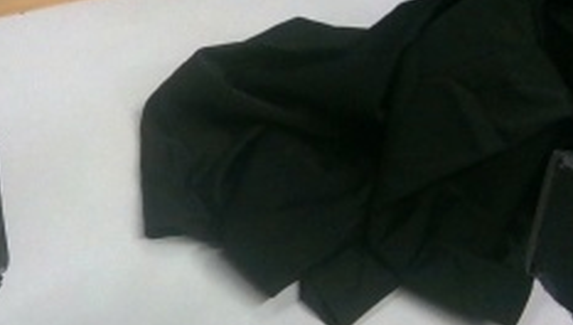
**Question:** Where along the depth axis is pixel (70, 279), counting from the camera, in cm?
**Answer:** 22.5 centimetres

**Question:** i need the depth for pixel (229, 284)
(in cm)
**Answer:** 24.7 centimetres

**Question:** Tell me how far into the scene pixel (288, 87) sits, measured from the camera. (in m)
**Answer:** 0.310 metres

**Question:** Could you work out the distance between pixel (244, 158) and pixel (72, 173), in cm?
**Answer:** 9.2 centimetres

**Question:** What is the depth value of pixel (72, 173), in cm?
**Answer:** 26.9 centimetres

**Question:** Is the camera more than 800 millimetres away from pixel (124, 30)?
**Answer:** no

